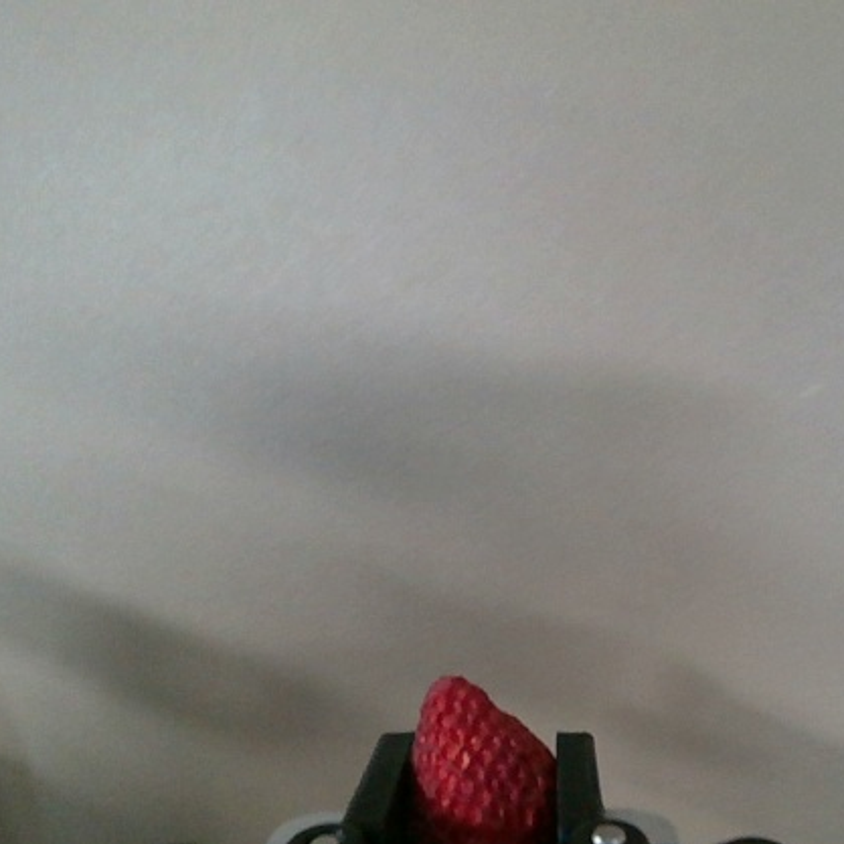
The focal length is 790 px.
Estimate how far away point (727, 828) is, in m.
0.210
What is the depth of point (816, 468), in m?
0.196
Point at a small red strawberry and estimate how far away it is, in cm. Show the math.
Position in the image: (484, 774)
Opposite edges: (415, 791), (553, 791)
Apparent span = 553 − 415 = 138 px
Physical span ≈ 2.4 cm
Depth = focal length × physical span / apparent span = 790 × 2.4 / 138 = 13.7 cm
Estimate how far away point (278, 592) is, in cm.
24.4
